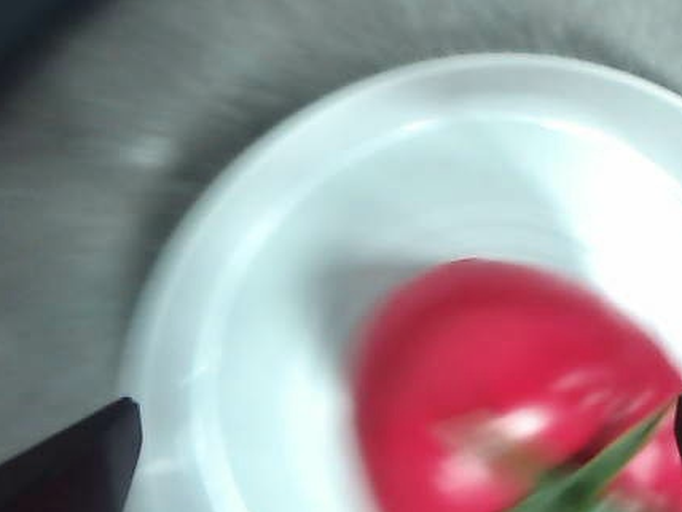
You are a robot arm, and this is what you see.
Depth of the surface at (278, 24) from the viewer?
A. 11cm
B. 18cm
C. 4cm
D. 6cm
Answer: B. 18cm
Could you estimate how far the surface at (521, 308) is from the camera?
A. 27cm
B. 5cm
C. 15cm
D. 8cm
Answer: C. 15cm
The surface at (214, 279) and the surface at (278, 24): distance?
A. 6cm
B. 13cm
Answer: A. 6cm
